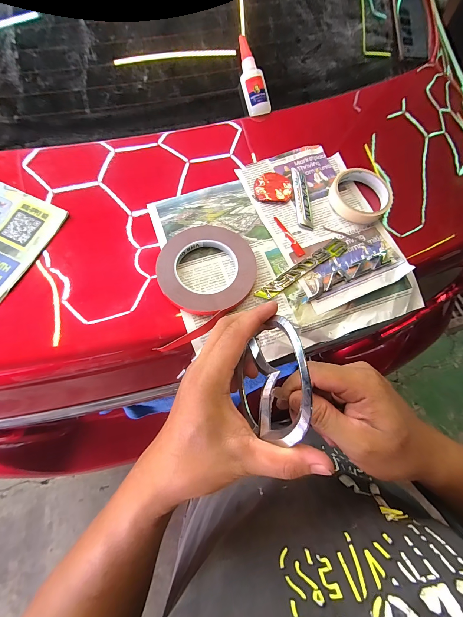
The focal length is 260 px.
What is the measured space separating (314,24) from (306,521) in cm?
75.6

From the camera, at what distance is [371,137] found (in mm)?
2019

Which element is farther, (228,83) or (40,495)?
(40,495)

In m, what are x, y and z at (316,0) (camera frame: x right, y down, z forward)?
(0.153, -0.559, 0.477)

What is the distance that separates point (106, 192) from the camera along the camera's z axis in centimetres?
37.7

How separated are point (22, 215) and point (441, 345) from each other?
1915 millimetres

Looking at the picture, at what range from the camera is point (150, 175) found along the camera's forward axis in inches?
15.71

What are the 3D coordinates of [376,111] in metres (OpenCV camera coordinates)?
(0.987, -1.346, 1.795)

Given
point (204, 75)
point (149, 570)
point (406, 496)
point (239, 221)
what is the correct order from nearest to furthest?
1. point (149, 570)
2. point (406, 496)
3. point (239, 221)
4. point (204, 75)

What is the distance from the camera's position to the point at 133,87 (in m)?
0.427

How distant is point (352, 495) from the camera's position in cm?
26.7

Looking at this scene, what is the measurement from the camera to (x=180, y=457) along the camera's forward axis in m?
0.191

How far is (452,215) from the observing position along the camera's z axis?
978mm

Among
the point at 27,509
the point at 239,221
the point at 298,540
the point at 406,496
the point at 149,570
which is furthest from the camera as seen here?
the point at 27,509

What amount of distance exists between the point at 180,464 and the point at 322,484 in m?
0.176

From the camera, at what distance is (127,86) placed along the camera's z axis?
425 millimetres

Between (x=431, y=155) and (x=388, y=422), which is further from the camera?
(x=431, y=155)

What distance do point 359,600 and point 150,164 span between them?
0.522m

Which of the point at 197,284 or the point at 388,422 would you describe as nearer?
the point at 388,422

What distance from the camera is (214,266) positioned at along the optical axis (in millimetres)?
353

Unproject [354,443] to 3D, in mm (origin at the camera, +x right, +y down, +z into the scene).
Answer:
(94, 103, 201)

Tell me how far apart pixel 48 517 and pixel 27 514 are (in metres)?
0.097

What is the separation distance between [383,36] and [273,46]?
24.4 centimetres
